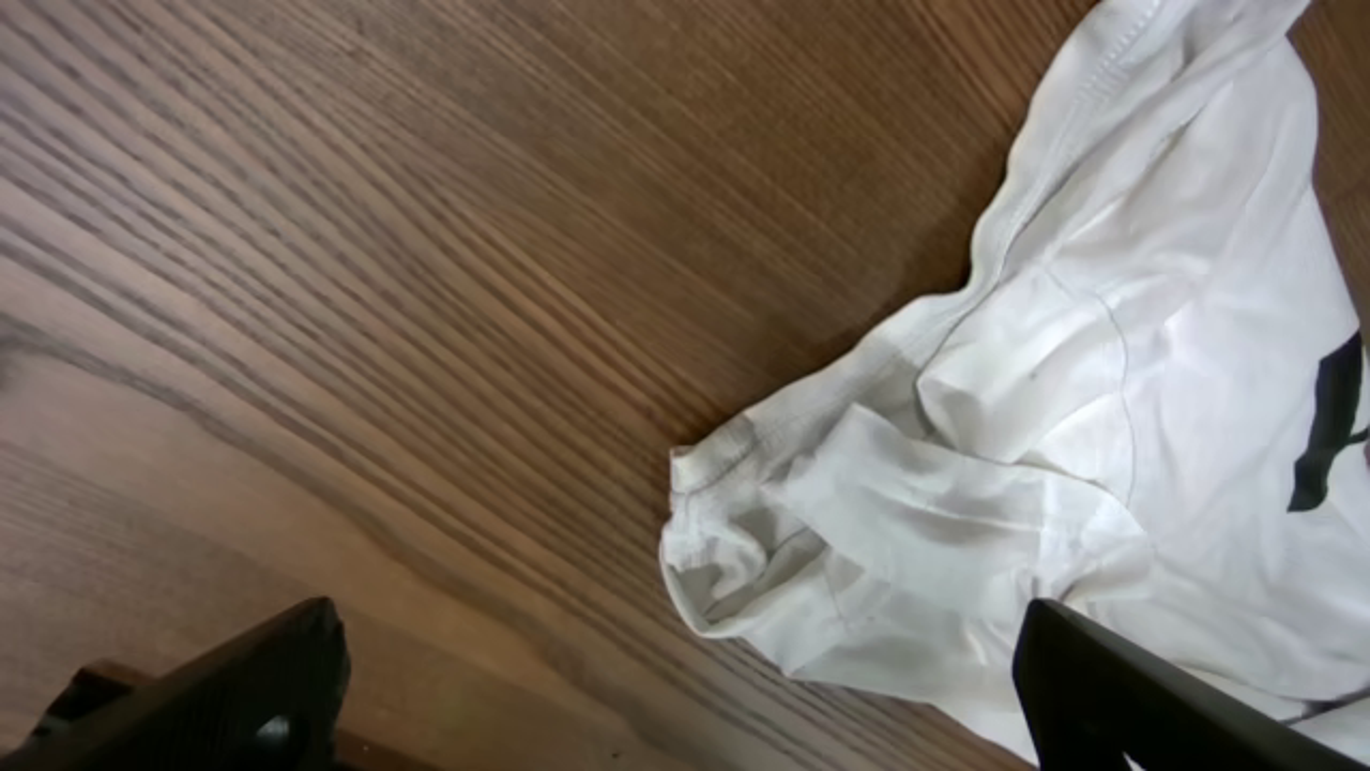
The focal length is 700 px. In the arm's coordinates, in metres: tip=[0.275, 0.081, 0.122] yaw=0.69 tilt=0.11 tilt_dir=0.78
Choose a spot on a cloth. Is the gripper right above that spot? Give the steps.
Cloth: pixel (1077, 440)
Spot straight below the gripper: (640, 307)
Offset right in the image ~ 0.150 m
Offset up in the image ~ -0.047 m
Image right, in the arm's axes = (cos(yaw), sin(yaw)) = (cos(0.69), sin(0.69)) = (0.771, 0.637)
Image up, in the arm's axes = (-sin(yaw), cos(yaw)) = (-0.637, 0.771)
Move = offset right * image right + offset up * image up = 0.150 * (0.771, 0.637) + (-0.047) * (-0.637, 0.771) = (0.146, 0.059) m
New position = tip + move = (0.275, 0.081) + (0.146, 0.059) = (0.421, 0.140) m
Length of the move = sqrt(0.146**2 + 0.059**2) = 0.157 m
Lined up (within 0.02 m)? 0.157 >= 0.02, so no
